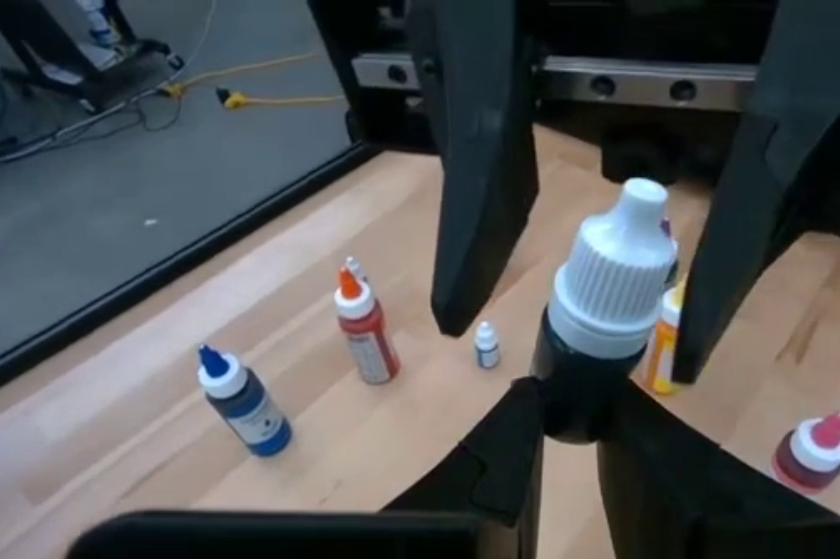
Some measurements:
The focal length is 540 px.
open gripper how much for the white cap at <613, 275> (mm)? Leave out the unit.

14

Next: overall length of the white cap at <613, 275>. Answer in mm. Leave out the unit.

28

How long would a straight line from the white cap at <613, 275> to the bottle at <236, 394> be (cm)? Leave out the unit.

35.4

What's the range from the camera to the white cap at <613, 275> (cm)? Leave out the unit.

7.8

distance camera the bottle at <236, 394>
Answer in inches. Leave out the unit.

14.4

